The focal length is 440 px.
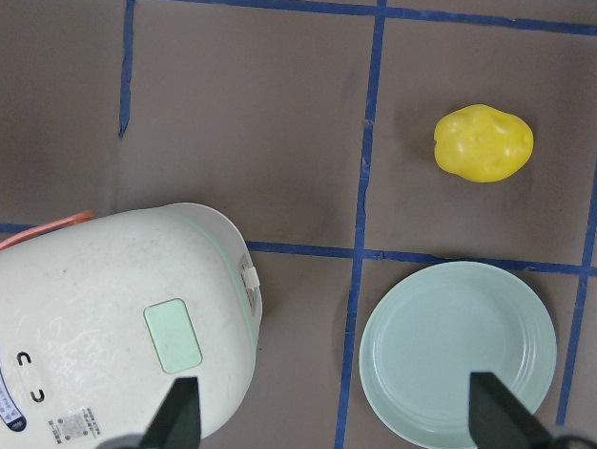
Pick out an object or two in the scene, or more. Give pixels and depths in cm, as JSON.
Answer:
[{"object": "cooker", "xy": [115, 319], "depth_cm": 27.2}]

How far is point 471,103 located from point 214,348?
1.110 ft

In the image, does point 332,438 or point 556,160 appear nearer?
point 556,160

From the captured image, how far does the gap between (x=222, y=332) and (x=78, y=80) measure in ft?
1.023

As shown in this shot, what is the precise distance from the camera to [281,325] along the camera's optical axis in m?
0.463

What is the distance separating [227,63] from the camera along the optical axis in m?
0.433

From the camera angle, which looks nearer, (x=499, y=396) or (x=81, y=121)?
(x=499, y=396)

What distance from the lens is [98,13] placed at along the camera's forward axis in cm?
42.8

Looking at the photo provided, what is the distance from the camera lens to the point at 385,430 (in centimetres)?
47.7

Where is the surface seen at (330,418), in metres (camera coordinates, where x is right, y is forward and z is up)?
(0.034, 0.475, -0.209)

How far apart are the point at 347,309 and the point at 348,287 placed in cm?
2.4

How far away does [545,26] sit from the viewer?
427 millimetres

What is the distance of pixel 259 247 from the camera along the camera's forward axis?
454 millimetres

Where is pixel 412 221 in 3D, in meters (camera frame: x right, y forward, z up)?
(0.117, 0.450, 0.003)

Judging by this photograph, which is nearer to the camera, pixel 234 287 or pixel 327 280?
pixel 234 287

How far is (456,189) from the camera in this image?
44.6cm

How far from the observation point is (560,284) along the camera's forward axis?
0.457 m

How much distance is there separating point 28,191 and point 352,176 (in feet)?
1.080
